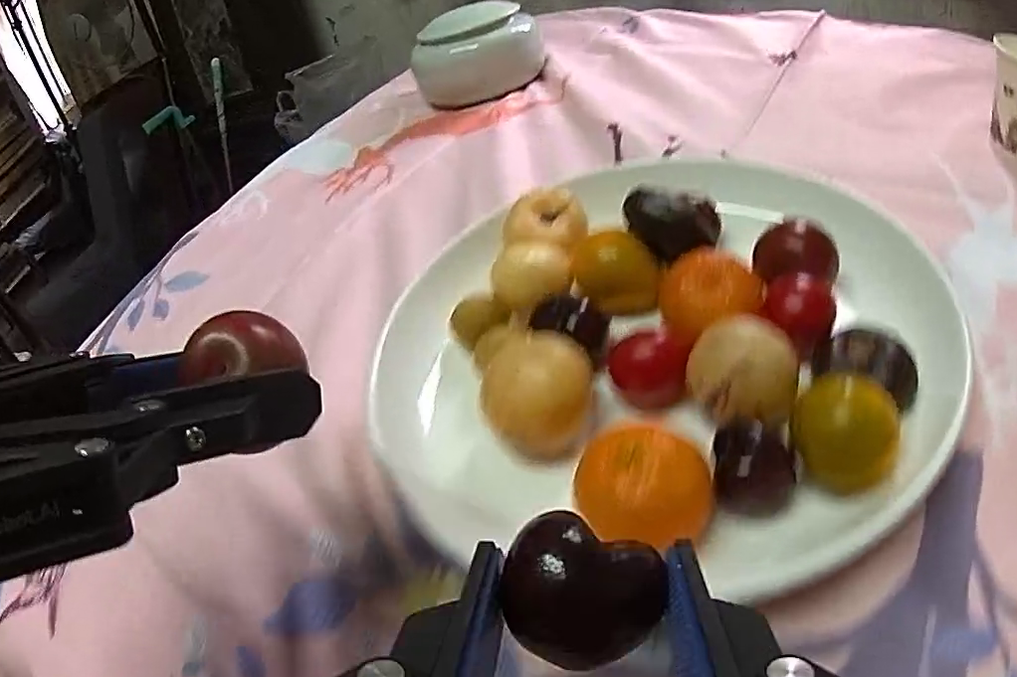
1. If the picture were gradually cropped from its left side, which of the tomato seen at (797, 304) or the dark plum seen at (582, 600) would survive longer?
The tomato
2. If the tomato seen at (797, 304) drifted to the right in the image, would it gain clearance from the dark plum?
Yes
